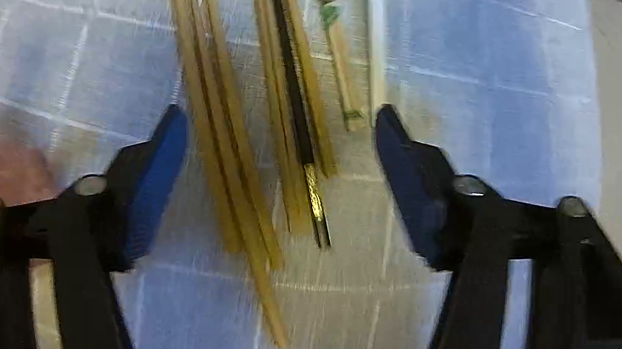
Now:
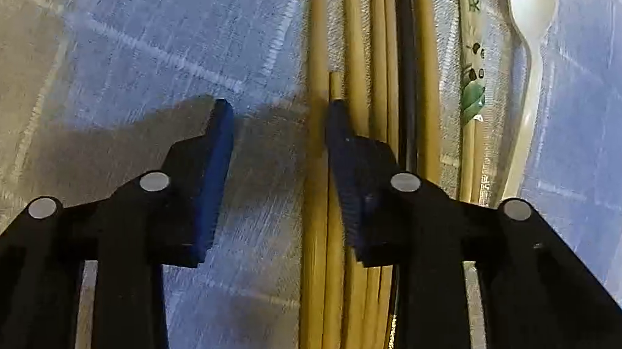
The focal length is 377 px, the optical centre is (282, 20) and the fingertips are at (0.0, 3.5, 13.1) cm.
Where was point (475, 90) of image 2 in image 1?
[329, 9]
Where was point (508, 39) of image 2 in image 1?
out of view
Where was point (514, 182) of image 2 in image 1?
[379, 67]
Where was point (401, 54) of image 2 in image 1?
[276, 1]
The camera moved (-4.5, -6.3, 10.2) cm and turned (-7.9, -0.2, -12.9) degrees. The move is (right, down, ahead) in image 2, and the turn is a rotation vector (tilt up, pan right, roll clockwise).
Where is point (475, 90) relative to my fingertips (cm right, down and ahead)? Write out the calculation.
Same point in image 1: (329, 9)
Lens distortion: too large to triangulate
Depth by eye: about 14.3 cm
Right of the camera: about 8.2 cm
Down from the camera: about 3.0 cm
Offset = (right, down, depth) - fingertips = (8.2, 3.0, 14.3) - (0.0, 3.5, 13.1) = (8.2, -0.5, 1.2) cm
Is that point where the fingertips would close? no
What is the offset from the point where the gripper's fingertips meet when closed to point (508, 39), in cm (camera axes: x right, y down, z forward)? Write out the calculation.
Same point in image 1: out of view, so can't triangulate
Depth by eye: about 15.8 cm
Right of the camera: about 10.9 cm
Down from the camera: about 0.9 cm
Offset = (right, down, depth) - fingertips = (10.9, 0.9, 15.8) - (0.0, 3.5, 13.1) = (10.9, -2.6, 2.7) cm
Is that point where the fingertips would close? no
